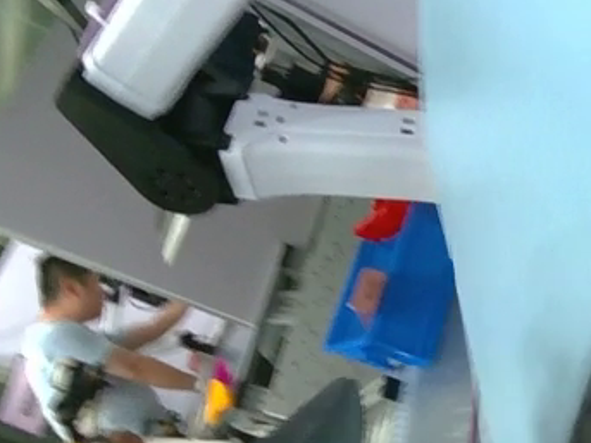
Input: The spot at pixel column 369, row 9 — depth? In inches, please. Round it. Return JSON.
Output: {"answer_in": 33}
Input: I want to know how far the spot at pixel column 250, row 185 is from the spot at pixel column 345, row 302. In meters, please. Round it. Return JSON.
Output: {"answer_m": 0.51}
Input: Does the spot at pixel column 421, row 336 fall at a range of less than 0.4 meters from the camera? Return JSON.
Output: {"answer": false}
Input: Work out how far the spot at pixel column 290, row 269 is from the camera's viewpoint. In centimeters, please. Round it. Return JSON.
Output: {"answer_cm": 256}
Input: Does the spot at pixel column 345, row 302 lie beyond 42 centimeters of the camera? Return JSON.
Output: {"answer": true}
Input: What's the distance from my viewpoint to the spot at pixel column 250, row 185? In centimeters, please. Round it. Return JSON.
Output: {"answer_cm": 54}
